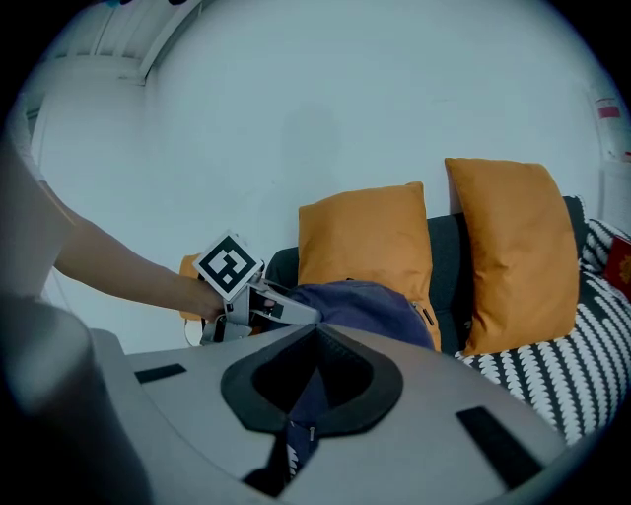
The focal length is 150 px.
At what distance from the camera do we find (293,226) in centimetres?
59.6

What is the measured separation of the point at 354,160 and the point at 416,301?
44.7cm

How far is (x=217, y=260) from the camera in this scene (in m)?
0.16

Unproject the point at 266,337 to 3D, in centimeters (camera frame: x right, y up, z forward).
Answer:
(-3.1, -5.5, 8.3)

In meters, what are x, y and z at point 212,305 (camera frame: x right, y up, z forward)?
(-0.159, -0.083, 0.193)

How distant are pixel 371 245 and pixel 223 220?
0.72 metres

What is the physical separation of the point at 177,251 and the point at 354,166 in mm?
1312

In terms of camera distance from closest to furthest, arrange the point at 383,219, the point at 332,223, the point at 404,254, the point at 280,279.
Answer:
1. the point at 404,254
2. the point at 383,219
3. the point at 332,223
4. the point at 280,279

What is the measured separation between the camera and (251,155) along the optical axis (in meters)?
0.52

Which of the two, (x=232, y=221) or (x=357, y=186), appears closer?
(x=357, y=186)

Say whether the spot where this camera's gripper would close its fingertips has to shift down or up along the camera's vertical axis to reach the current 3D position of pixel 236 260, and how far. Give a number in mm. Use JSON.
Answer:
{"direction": "up", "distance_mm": 41}

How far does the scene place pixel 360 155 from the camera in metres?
0.43

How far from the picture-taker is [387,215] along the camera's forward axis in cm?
31.1

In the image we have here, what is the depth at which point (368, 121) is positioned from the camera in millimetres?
375

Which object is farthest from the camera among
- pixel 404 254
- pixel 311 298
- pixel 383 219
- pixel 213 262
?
pixel 383 219

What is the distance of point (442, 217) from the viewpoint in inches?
15.51

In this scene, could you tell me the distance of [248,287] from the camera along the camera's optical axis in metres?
0.17

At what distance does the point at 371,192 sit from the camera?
34.9 centimetres

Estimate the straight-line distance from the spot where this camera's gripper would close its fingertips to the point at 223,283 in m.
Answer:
0.12

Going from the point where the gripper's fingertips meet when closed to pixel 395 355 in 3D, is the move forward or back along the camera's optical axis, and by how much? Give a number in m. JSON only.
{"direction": "back", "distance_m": 0.047}

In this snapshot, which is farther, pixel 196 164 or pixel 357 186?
pixel 196 164

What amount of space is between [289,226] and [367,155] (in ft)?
1.28

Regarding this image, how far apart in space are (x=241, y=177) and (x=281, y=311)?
2.027ft

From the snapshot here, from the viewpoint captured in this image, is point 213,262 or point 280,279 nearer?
point 213,262

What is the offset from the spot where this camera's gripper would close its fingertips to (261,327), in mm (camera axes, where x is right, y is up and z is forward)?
(-83, -74, 114)

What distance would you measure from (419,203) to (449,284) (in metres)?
0.28

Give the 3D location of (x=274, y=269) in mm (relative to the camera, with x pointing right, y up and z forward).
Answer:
(-181, -82, 624)
